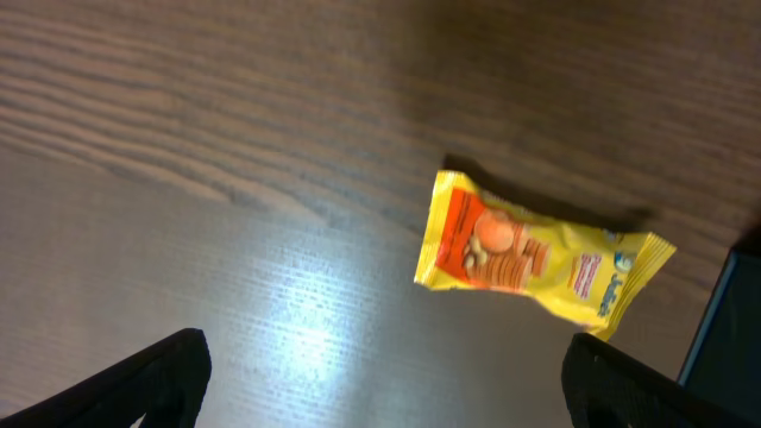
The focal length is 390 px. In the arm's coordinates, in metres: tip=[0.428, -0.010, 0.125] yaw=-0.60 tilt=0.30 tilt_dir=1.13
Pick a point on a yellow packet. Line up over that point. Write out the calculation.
Yellow packet: at (501, 249)
Going straight down, the gripper lands at: (391, 234)
Error right in the image ≈ 0.055 m
Error up in the image ≈ 0.000 m
Image right, in the arm's axes = (cos(yaw), sin(yaw)) = (cos(-0.60), sin(-0.60)) = (0.825, -0.565)
Image up, in the arm's axes = (-sin(yaw), cos(yaw)) = (0.565, 0.825)
Move = error right × image right + error up × image up = 0.055 × (0.825, -0.565) + 0.000 × (0.565, 0.825) = (0.045, -0.031) m
Target = tip + move = (0.428, -0.010) + (0.045, -0.031) = (0.473, -0.041) m
Distance to move = √(0.045² + (-0.031)²) = 0.055 m
Lined up before the move (within 0.02 m)? 0.055 ≥ 0.02, so no
